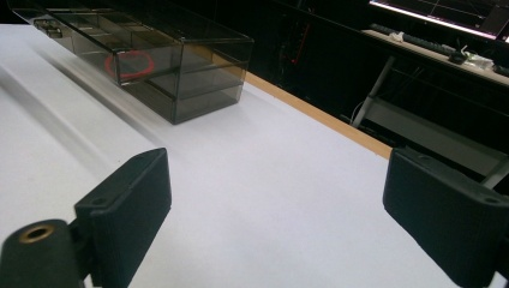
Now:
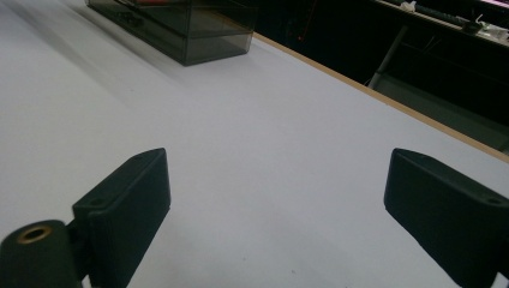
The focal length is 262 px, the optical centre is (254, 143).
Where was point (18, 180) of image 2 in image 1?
out of view
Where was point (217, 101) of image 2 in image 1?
[206, 166]
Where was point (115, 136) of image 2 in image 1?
hidden
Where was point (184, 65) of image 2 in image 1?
[173, 124]
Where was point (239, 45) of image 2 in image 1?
[230, 94]
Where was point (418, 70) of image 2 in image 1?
[408, 94]
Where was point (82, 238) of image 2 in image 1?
on the gripper
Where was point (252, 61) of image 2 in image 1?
[242, 112]
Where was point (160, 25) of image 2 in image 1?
[150, 84]
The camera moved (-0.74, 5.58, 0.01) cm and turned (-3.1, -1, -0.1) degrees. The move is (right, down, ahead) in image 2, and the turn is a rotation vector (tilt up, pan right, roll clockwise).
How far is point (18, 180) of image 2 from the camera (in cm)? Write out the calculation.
Same point in image 1: out of view, so can't triangulate
Depth by eye ~ 15.2 cm
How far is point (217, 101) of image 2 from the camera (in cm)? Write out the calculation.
Same point in image 1: (206, 166)
Lens distortion: small
With the camera's turn undone = (206, 166) rotated by (3.1, 1, 0.1) degrees = (211, 152)
Disparity in y = 152 - 101 = 51 px
Pixels from centre = 152 - 143 = 9 px
Depth = (focal length * move down - pixels from centre * move ahead) / disparity = (262 * 5.58 - 9 * 0.01) / 51 = (1461.96 - 0.09) / 51 = 1461.87 / 51 = 28.7 cm
